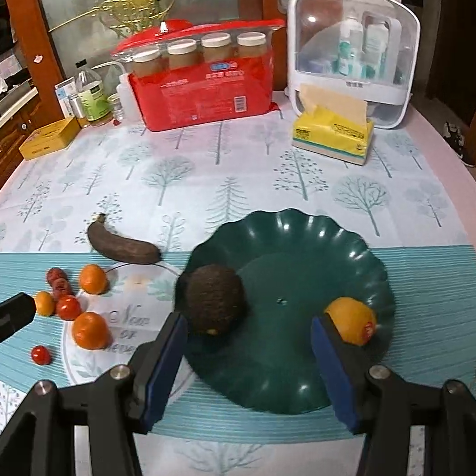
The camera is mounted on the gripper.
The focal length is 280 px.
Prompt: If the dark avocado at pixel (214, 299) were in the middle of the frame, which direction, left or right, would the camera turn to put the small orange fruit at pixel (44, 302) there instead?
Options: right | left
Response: left

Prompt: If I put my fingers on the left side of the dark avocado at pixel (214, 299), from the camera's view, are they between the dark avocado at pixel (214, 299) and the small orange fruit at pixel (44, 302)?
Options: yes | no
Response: yes

